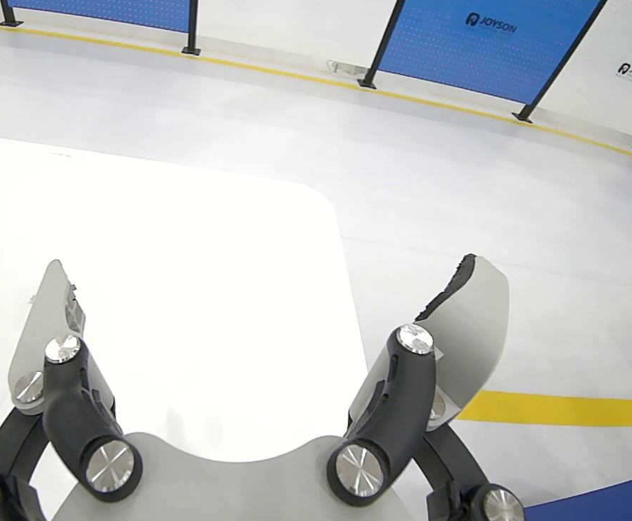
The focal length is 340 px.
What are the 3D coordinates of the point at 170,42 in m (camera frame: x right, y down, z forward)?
(-1.109, -1.628, 2.284)

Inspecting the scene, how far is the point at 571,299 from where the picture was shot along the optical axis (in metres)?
1.695

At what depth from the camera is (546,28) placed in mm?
2604

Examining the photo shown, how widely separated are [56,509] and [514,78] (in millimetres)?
3558

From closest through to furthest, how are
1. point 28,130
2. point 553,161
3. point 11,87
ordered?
point 28,130 < point 11,87 < point 553,161

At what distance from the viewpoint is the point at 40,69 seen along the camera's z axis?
168.6 centimetres

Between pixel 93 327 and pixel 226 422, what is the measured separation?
5.34 inches

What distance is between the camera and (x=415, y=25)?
246.8 cm

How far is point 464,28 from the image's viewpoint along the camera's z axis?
99.58 inches

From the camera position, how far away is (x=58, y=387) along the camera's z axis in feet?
0.227

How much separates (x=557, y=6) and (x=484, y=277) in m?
3.416

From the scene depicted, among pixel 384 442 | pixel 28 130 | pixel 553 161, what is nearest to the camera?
pixel 384 442

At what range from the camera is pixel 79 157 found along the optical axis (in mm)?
379

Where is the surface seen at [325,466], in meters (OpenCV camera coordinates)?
(0.001, 0.038, 0.065)

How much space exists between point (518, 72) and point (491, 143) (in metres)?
0.752

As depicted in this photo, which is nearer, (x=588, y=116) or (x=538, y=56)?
(x=538, y=56)

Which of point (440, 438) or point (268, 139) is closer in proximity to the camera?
point (440, 438)

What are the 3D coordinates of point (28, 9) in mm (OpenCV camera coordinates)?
(-2067, -1833, 1936)

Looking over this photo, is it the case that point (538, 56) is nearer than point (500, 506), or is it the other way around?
point (500, 506)

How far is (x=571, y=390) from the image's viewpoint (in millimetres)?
1369

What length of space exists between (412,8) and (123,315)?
9.498 ft

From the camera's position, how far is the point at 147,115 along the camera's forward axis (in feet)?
5.450

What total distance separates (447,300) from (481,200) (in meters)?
2.133
